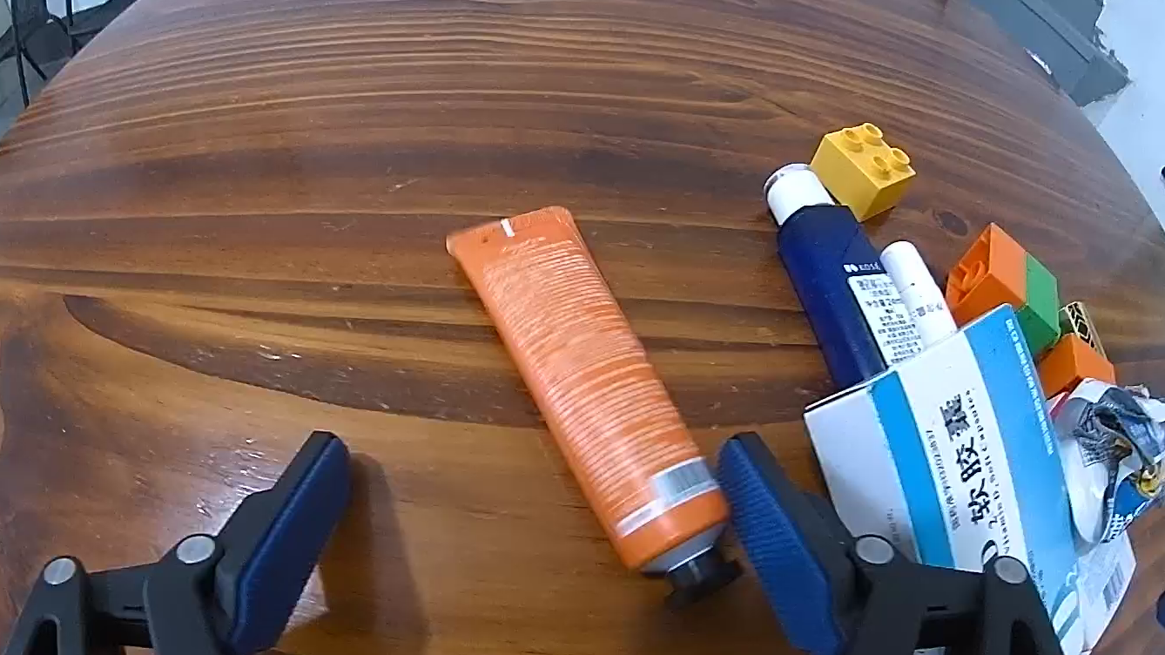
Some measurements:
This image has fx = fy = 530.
- What does the orange squeeze tube measure across in m?
- 0.028 m
- Depth reading at the round brown wooden table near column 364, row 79 in m?
- 0.220 m
- Measure the straight-line distance from the white-and-blue medicine box near column 966, row 454 to the orange squeeze tube near column 582, row 375. Report lengths in m.
- 0.089 m
